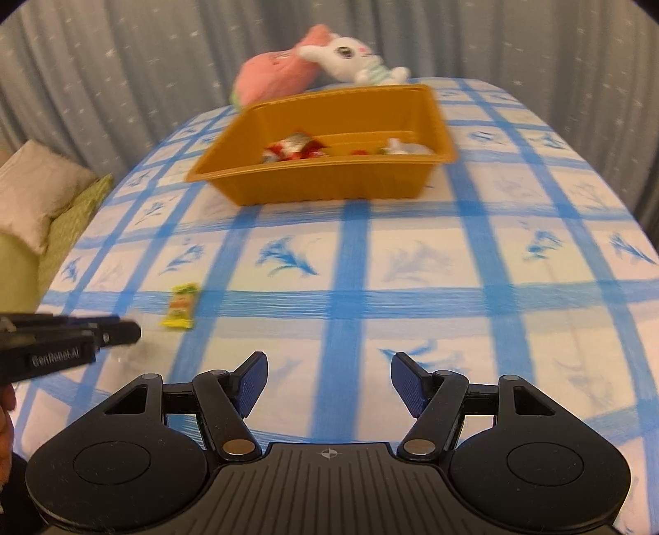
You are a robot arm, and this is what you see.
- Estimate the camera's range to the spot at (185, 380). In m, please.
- The spot at (185, 380) sits about 0.206 m away.
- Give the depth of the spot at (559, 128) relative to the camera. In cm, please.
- 67.8 cm.
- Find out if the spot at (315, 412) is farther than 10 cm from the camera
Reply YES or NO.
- YES
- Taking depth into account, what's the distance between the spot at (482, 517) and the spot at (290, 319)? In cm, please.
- Approximately 20.0 cm.
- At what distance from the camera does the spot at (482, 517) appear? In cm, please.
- Roughly 3.5 cm.
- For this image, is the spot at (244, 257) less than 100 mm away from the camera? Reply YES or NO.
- NO
